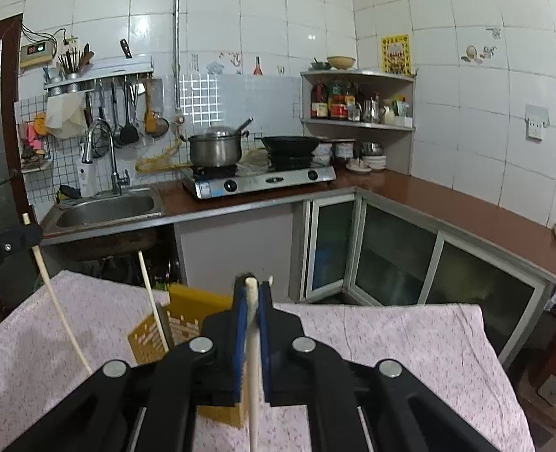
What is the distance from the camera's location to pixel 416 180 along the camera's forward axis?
1.609m

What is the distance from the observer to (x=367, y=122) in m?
1.593

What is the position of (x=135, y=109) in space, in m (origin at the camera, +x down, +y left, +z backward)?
(-0.605, 0.729, -1.229)

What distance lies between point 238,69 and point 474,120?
1.417 m

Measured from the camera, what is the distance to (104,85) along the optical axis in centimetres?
108.7

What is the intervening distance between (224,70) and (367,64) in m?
1.093

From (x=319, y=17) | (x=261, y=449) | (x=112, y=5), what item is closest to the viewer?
(x=261, y=449)

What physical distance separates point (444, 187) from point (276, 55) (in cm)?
132.5

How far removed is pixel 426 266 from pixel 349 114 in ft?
3.372

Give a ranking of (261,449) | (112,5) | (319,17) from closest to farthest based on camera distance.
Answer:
(261,449)
(112,5)
(319,17)

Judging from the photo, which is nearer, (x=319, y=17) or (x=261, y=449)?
(x=261, y=449)

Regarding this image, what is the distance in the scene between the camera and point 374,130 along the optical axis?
73.41 inches

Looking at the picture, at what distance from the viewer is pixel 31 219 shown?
45.20 inches

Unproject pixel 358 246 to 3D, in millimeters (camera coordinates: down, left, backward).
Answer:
(112, -450, -1520)

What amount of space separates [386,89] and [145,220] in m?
1.674

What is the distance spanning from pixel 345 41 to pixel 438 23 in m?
0.777

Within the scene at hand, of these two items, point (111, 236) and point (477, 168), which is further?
point (477, 168)

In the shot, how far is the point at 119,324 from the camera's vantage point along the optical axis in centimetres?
46.8

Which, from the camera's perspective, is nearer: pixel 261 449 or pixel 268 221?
pixel 261 449

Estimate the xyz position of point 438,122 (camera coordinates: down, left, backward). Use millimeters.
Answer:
(-619, -1000, -1435)

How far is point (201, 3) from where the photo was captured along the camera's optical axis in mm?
1206

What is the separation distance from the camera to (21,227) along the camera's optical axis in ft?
0.489

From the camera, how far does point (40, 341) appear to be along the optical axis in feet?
1.215
